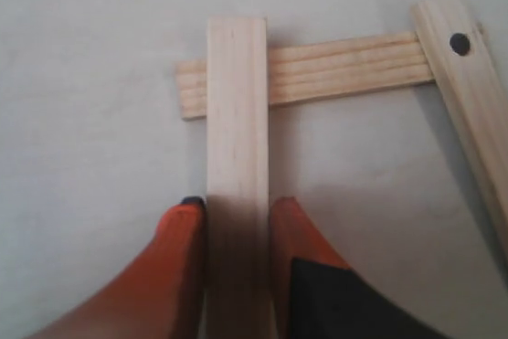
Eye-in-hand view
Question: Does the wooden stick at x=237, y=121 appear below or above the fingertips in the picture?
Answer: Above.

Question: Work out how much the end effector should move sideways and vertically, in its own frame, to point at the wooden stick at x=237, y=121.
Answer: Left: 0.001 m, up: 0.026 m.

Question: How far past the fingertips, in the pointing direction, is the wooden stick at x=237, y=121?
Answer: Around 0.013 m.

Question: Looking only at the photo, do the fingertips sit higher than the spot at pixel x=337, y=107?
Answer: No.

